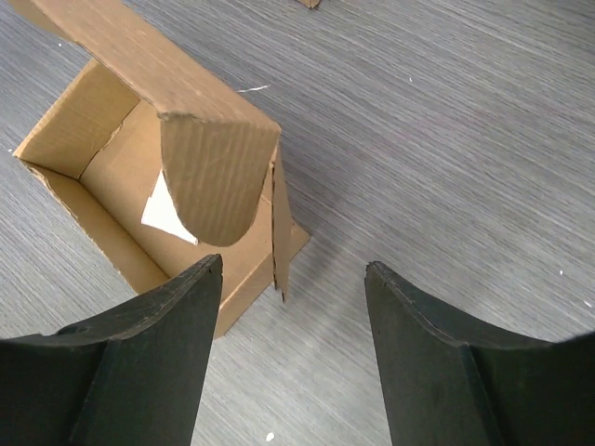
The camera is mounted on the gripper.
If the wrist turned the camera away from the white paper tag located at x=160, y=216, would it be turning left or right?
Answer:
right
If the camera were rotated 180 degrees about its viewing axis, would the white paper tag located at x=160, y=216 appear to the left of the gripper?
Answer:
no
